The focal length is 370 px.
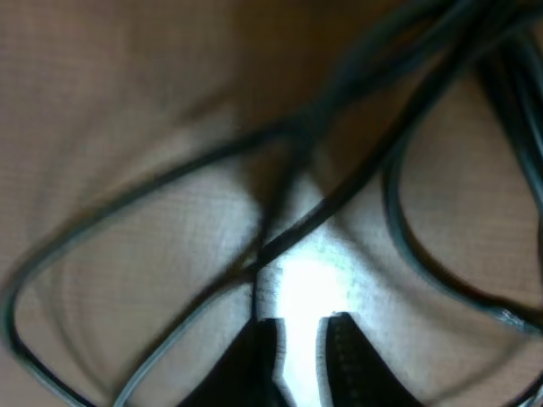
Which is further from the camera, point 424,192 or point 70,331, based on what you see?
point 70,331

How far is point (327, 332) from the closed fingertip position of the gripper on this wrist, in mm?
39

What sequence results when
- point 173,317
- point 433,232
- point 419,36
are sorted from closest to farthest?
point 419,36, point 433,232, point 173,317

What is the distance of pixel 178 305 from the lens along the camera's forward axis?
0.134 m

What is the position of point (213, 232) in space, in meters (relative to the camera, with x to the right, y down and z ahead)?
(-0.019, 0.009, 0.121)

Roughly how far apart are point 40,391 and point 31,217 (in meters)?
0.083

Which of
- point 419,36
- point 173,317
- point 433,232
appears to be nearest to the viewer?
point 419,36

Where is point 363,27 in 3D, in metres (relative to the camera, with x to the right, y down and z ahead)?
(0.024, -0.046, 0.093)

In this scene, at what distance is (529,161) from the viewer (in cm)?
10.0

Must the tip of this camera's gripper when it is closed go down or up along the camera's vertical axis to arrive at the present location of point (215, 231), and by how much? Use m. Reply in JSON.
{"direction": "up", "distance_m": 0.025}

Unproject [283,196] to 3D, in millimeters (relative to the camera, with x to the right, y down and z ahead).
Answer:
(4, -2, 114)

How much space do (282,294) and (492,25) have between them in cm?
10.1

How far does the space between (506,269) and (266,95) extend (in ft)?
0.311

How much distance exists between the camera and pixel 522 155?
10.0 cm

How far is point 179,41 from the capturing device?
0.100 m

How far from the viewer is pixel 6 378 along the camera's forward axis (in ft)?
0.520

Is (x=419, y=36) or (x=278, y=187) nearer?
(x=419, y=36)

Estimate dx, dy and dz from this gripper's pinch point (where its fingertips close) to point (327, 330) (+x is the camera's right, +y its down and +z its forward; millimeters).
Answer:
(13, 12, 35)

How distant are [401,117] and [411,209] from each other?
0.095ft

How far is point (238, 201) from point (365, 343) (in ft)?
0.195

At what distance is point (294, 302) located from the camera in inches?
5.05

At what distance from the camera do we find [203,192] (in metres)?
0.116

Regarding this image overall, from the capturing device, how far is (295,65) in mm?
99

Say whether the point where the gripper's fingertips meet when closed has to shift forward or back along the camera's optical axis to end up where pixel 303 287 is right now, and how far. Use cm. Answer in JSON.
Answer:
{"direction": "forward", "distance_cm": 3.1}

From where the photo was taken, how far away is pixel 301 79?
100 mm

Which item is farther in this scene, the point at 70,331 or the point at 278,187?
the point at 70,331

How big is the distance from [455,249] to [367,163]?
1.63 inches
